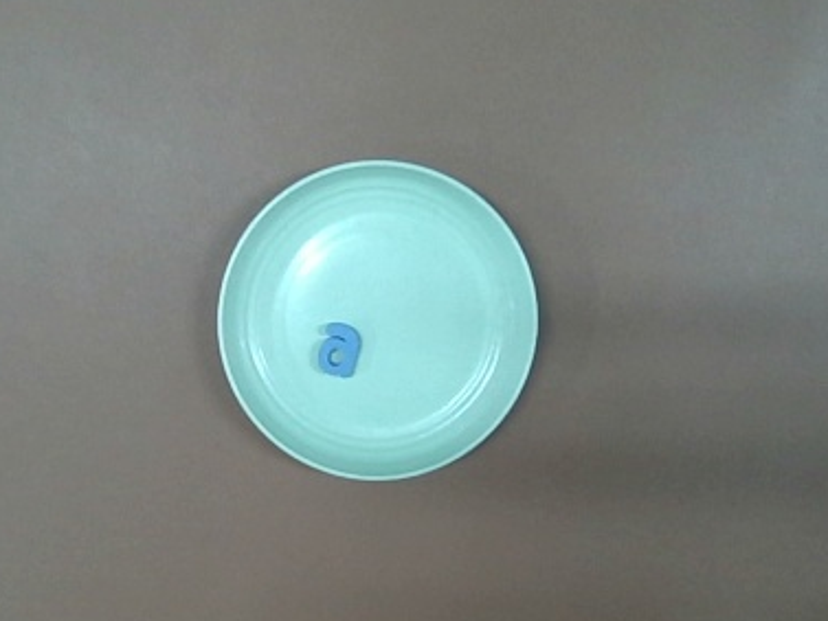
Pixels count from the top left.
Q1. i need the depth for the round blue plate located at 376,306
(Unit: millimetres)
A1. 550 mm.

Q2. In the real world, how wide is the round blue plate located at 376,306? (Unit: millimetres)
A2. 200 mm.

